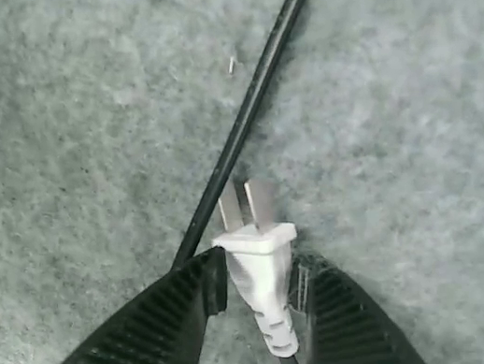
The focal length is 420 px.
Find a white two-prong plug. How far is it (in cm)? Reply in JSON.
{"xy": [258, 246], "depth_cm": 11.8}
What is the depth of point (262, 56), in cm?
11.8
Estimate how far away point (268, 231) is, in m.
0.13
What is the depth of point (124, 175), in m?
0.15
